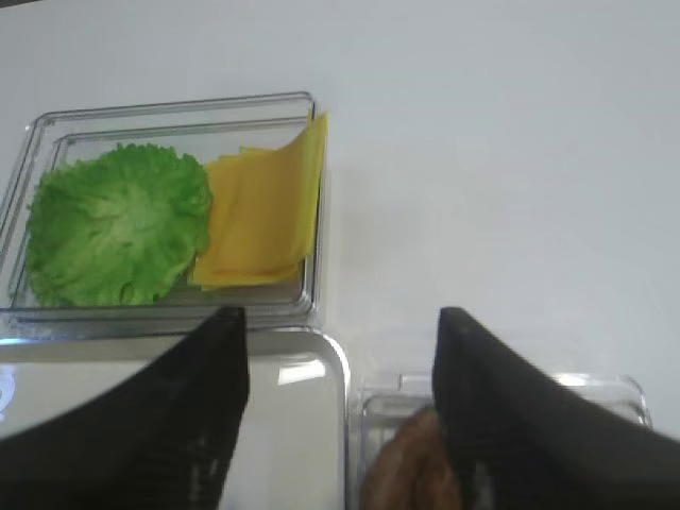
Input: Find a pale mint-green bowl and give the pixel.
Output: No pale mint-green bowl visible
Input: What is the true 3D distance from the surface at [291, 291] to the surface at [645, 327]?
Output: 199 mm
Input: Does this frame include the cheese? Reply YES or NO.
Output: YES
